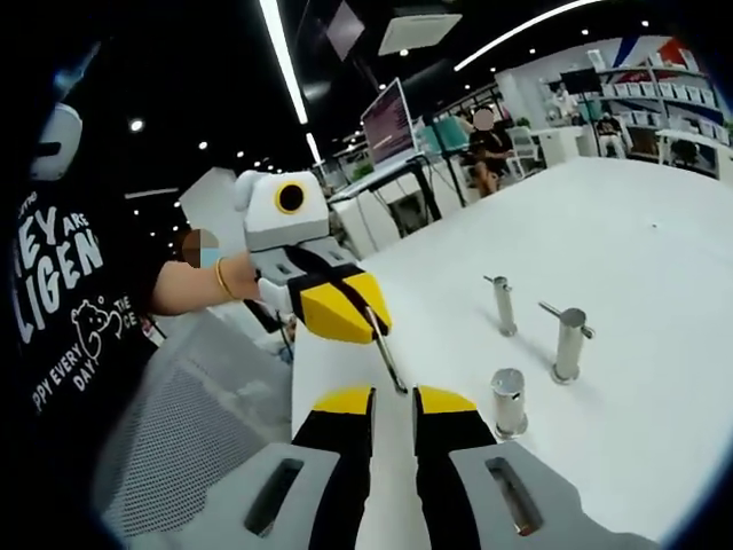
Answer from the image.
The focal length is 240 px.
**Question:** What's the camera depth reading for the surface at <412, 204>? In cm, please.
**Answer:** Roughly 237.8 centimetres

**Question:** Not the pixel distance, the real one: how far is the surface at <246, 193> from the surface at <432, 209>? In cm, please.
**Answer:** Roughly 77.9 centimetres

**Question:** What's the depth to the surface at <517, 336>? In cm, please.
**Answer:** Roughly 21.0 centimetres

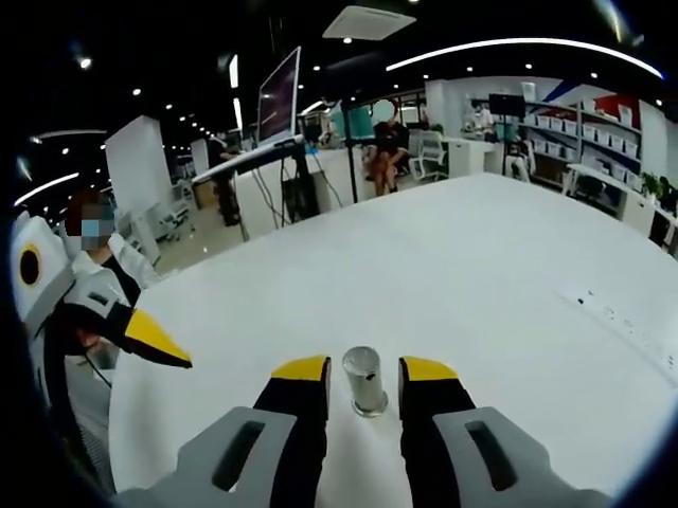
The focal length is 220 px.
**Question:** What's the camera depth reading for the surface at <353, 320>? In cm, please.
**Answer:** Roughly 22.0 centimetres

**Question:** Not the pixel distance, the real one: how far is the surface at <367, 168> from the surface at <527, 342>? In cm, please.
**Answer:** Roughly 213.9 centimetres

**Question:** What's the depth to the surface at <448, 158>? In cm, please.
**Answer:** Roughly 300.0 centimetres

